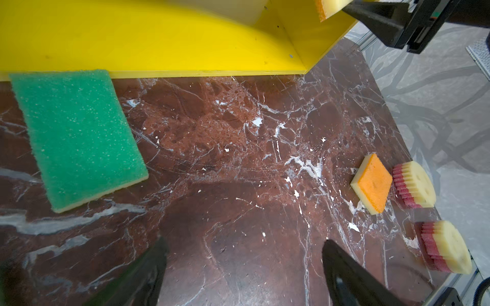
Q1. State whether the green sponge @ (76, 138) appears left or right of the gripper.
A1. Left, judging by the image.

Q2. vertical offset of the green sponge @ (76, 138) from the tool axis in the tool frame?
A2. Shift 3.1 cm up.

